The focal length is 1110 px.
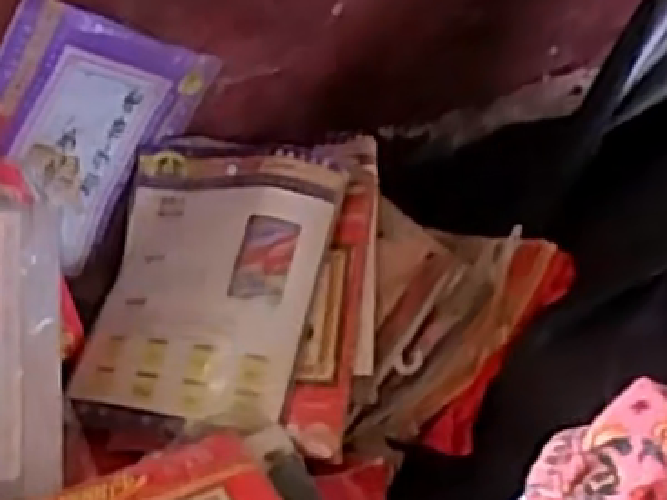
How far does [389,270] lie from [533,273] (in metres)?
0.15

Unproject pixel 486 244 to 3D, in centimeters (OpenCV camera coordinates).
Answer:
(13.1, -0.5, 98.5)

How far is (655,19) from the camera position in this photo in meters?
0.98

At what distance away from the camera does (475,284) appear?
0.96 meters

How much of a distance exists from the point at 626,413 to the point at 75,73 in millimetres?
712

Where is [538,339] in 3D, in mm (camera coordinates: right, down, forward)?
(145, 64, 810)

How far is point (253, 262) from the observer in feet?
3.14

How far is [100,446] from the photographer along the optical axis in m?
0.93

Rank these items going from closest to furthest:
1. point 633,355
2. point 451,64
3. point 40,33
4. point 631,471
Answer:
point 631,471 → point 633,355 → point 40,33 → point 451,64

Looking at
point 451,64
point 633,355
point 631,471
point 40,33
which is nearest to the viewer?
point 631,471

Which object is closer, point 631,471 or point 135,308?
point 631,471

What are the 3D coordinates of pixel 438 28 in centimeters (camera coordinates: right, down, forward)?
(11.2, -23.9, 122.1)

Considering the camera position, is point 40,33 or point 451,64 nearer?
point 40,33

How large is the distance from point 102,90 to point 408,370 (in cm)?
36.0

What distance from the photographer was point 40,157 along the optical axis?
3.214 feet

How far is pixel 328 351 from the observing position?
939mm

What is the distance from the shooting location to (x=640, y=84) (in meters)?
1.00

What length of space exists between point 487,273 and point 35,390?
1.272 ft

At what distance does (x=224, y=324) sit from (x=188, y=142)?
195 millimetres

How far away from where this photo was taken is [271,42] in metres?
1.07

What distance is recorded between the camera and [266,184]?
0.99 m

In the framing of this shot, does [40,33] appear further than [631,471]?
Yes

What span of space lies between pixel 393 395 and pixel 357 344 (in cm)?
5.6
